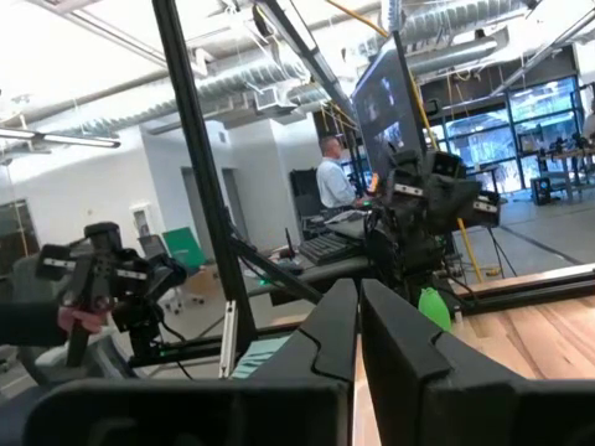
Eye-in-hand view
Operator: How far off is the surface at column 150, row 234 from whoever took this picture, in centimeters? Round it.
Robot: 520
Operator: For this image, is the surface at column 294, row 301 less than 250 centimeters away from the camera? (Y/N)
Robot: Y
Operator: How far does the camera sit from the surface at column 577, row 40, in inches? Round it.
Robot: 188
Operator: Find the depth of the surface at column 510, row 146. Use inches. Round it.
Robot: 202
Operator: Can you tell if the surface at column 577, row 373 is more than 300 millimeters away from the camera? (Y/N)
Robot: Y
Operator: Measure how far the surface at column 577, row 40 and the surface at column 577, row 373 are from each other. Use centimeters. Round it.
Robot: 589
